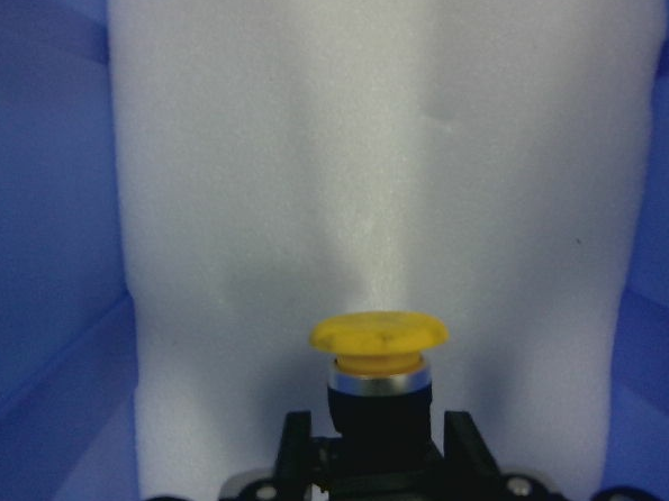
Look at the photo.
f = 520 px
how far to the yellow button seen at (372, 343) from the fingertips
Tell me briefly.
Answer:
Around 3.3 cm, I'd say.
